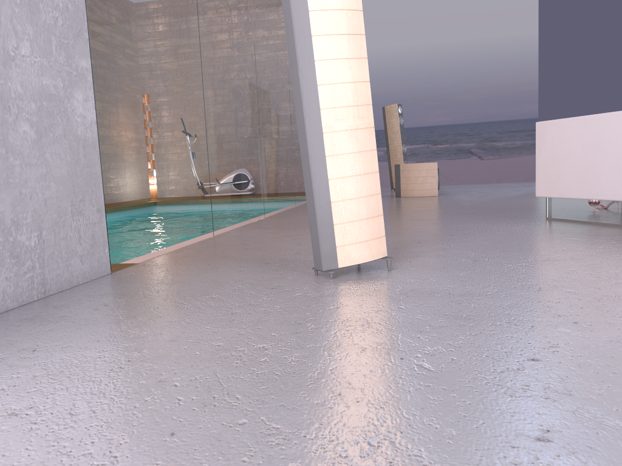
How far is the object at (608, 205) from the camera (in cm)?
456.8
